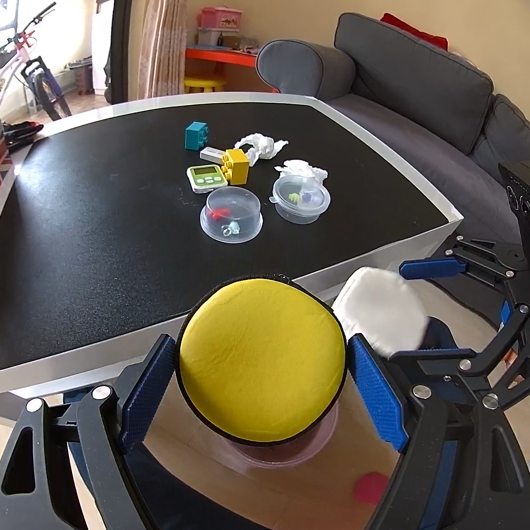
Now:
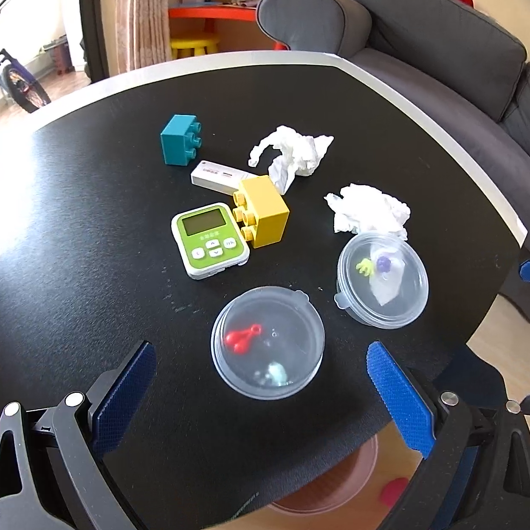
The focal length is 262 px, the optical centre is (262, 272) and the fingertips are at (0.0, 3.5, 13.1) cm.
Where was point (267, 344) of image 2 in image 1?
[229, 216]
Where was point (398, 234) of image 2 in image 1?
[313, 178]
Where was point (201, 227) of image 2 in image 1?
[203, 172]
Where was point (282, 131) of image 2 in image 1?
[254, 135]
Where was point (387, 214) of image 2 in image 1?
[308, 171]
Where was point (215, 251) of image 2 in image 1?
[209, 181]
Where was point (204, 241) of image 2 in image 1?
[204, 176]
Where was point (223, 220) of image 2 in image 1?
[215, 170]
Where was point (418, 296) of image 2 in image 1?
[321, 204]
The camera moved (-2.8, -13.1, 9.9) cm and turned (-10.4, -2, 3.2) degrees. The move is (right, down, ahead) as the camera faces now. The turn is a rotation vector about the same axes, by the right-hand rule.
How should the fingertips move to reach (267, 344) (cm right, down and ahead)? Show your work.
In image 1: (229, 216)
Lens distortion: small
With the camera's turn undone = (229, 216) rotated by (10.4, 2, -3.2) degrees = (232, 166)
Shift in y = 166 − 344 = -178 px
Pixels from centre = 166 − 272 = -106 px
Depth = (focal length × move down − pixels from centre × move ahead) / shift = (262 × (-13.1) − (-106) × 9.9) / (-178) = (-3432.2 − (-1049.4)) / (-178) = -2382.8 / (-178) = 13.4 cm
Right of the camera = (x − centre x) × depth / focal length = (267 − 262) × 13.4 / 262 = 0.3 cm
Down from the camera = (y − centre y) × depth / focal length = (344 − 272) × 13.4 / 262 = 3.7 cm
From the fingertips = (right, down, depth) − fingertips = (0.3, 3.7, 13.4) − (0.0, 3.5, 13.1) = (0.3, 0.2, 0.3) cm
Is that point where the fingertips would close? yes
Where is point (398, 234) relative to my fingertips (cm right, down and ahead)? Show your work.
In image 1: (313, 178)
Lens distortion: significant, but it mostly cancels in the depth
With the camera's turn undone = (313, 178) rotated by (10.4, 2, -3.2) degrees = (320, 116)
Shift in y = 116 − 234 = -118 px
Pixels from centre = 116 − 272 = -156 px
Depth = (focal length × move down − pixels from centre × move ahead) / shift = (262 × (-13.1) − (-156) × 9.9) / (-118) = (-3432.2 − (-1544.4)) / (-118) = -1887.8 / (-118) = 16.0 cm
Right of the camera ≈ 9.3 cm
Down from the camera ≈ -2.6 cm
From the fingertips = (right, down, depth) − fingertips = (9.3, -2.6, 16.0) − (0.0, 3.5, 13.1) = (9.3, -6.1, 2.9) cm
Is that point where the fingertips would close? no
